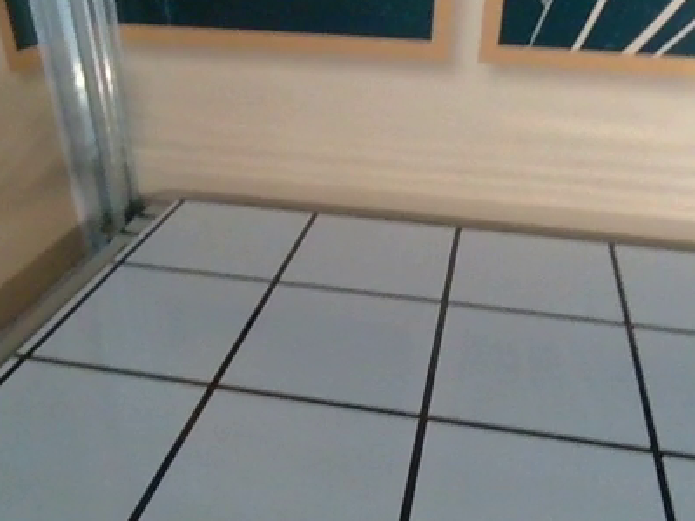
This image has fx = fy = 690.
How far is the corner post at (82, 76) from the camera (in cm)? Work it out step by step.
Physical span ≈ 4.9 cm
Opposite edges: (49, 85), (120, 67)
Span in pixels = √((120 − 49)² + (85 − 67)²) = 73 px
Depth = focal length × physical span ÷ span in pixels = 690 × 4.9 ÷ 73 = 46.3 cm
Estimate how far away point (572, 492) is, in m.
0.272
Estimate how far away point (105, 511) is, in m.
0.262
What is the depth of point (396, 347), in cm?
35.3
